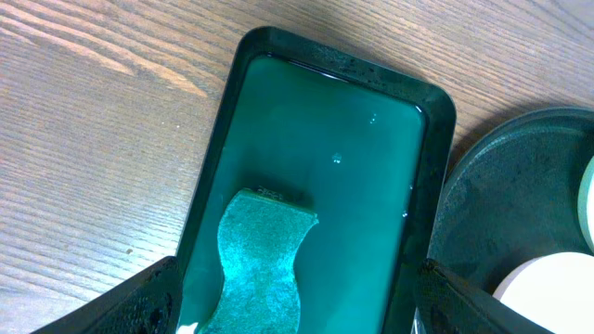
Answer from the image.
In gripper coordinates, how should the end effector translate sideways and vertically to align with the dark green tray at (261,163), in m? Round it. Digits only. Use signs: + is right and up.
(-0.03, -0.04)
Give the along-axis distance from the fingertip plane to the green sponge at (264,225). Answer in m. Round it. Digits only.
0.11
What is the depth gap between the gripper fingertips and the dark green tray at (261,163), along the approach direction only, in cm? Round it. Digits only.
16
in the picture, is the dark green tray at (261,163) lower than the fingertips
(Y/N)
N
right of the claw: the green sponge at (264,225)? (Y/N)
N
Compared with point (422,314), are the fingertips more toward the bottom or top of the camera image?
top
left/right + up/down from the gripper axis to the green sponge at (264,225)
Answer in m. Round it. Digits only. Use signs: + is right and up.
(-0.02, -0.07)
